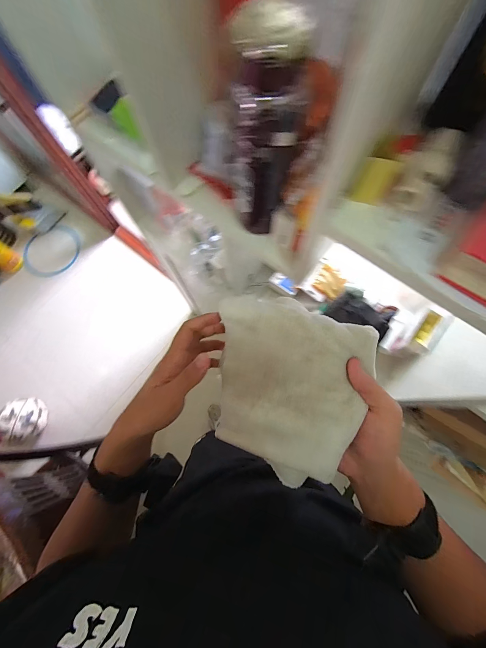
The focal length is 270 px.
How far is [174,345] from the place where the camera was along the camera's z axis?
31.9 centimetres

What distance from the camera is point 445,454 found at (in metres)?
0.581

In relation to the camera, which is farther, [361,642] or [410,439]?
[410,439]

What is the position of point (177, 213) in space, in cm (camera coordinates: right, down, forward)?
(-15.9, -27.1, 65.9)

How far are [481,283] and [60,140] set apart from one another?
5.120ft

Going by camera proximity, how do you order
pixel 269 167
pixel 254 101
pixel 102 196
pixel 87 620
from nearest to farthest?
1. pixel 87 620
2. pixel 254 101
3. pixel 269 167
4. pixel 102 196

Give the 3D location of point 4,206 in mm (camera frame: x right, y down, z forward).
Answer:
(-1432, -708, 1626)

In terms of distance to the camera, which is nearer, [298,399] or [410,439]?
[298,399]

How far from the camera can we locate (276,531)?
0.345m

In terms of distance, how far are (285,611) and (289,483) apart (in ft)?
0.471

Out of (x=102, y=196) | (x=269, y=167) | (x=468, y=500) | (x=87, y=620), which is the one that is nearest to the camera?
(x=87, y=620)

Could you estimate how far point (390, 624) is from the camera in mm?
272

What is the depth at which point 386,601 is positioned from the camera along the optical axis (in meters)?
0.282

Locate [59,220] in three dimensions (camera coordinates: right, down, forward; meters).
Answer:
(-1.271, -0.722, 1.877)

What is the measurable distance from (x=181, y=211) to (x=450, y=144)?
0.532 metres

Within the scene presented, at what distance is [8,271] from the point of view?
5.856 feet

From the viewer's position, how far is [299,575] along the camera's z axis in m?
0.320

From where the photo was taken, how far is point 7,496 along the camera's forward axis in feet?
2.061

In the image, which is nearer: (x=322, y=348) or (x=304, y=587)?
(x=322, y=348)

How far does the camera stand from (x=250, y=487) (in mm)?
367

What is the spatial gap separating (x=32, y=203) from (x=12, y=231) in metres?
0.222

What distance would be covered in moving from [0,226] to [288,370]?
86.06 inches

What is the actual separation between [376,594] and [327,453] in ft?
0.564
